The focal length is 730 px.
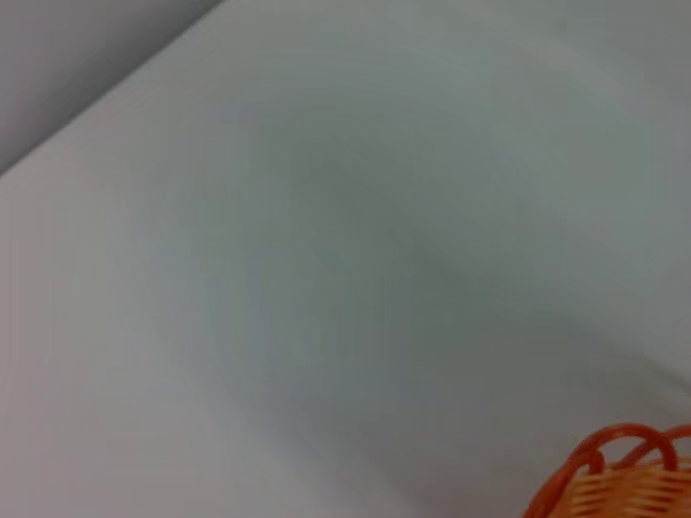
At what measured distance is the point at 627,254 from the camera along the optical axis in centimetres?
33.6

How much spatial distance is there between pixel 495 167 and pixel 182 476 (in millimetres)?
201

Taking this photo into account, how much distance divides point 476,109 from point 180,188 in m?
0.153

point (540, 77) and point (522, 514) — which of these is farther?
point (540, 77)

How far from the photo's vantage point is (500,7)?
1.339ft

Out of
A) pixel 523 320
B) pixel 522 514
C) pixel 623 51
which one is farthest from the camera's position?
pixel 623 51

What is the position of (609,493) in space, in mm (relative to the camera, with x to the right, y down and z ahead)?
(88, 78, 248)

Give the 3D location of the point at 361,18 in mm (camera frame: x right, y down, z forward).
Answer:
(8, -131, 401)

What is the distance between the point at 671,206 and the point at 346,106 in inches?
6.38

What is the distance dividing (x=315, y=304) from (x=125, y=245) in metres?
0.090

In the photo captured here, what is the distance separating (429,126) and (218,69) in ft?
0.373

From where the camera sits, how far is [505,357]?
0.310m

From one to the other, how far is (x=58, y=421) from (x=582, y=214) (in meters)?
0.246

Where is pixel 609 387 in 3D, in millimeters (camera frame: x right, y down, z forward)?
(108, 53, 305)

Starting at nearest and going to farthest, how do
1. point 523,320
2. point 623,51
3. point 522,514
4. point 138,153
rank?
point 522,514 → point 523,320 → point 138,153 → point 623,51

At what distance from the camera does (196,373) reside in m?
0.302

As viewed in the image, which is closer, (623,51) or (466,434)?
(466,434)

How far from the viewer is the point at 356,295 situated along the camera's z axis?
0.322 meters

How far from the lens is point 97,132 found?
0.358 meters

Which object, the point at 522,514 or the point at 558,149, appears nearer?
the point at 522,514

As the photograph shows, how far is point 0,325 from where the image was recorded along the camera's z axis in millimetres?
309

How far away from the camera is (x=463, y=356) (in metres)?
0.309

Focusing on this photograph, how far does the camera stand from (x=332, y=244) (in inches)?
13.11
